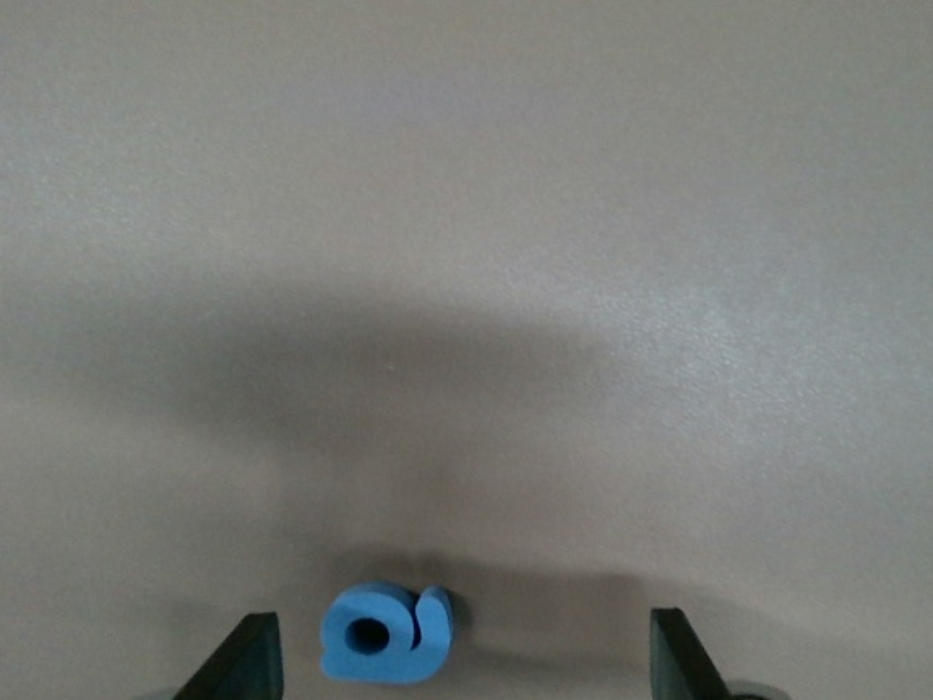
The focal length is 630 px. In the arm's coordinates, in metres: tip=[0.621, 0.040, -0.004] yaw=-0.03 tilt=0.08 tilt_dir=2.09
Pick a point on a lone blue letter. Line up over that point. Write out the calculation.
Lone blue letter: pixel (385, 629)
Spot straight below the gripper: (467, 617)
Offset right in the picture ≈ -0.021 m
Offset up in the picture ≈ -0.003 m
Picture right, in the arm's axes = (cos(yaw), sin(yaw)) = (cos(-0.03), sin(-0.03)) = (1.000, -0.030)
Picture up, in the arm's axes = (-sin(yaw), cos(yaw)) = (0.030, 1.000)
Move = offset right × picture right + offset up × picture up = -0.021 × (1.000, -0.030) + (-0.003) × (0.030, 1.000) = (-0.021, -0.002) m
Target = tip + move = (0.621, 0.040) + (-0.021, -0.002) = (0.600, 0.038) m
Length of the move = √((-0.021)² + (-0.002)²) = 0.021 m
Lined up before moving (within 0.02 m)? 0.021 ≥ 0.02, so no
